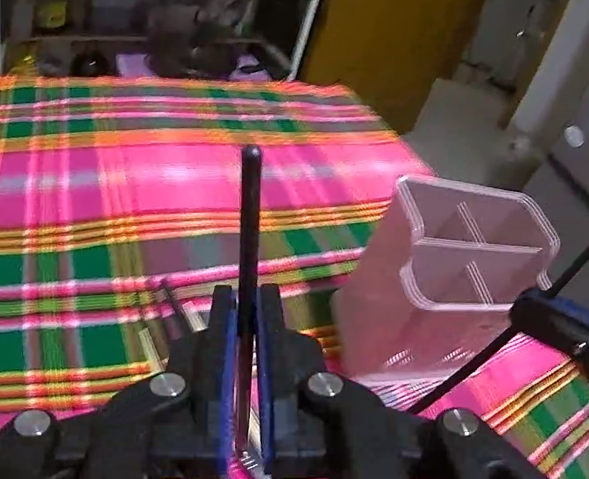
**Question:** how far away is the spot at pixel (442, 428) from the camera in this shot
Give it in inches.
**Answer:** 2.8in from the camera.

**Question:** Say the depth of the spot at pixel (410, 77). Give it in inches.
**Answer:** About 76.9in from the camera.

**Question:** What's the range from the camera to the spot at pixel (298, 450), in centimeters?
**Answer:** The depth is 7.4cm.

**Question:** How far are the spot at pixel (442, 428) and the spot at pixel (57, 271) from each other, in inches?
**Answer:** 13.0in

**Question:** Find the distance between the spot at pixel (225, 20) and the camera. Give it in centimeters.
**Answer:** The depth is 149.7cm.

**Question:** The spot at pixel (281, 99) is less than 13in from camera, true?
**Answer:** nope

